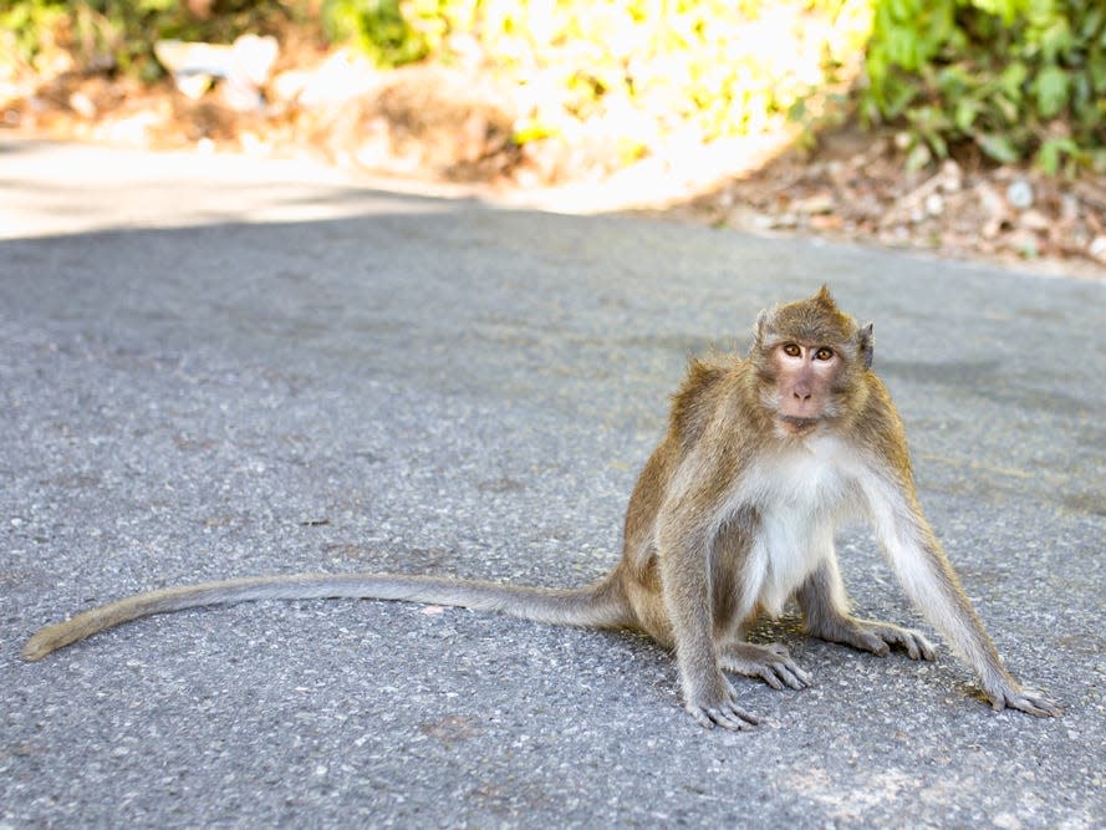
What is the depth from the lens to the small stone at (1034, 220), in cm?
894.5
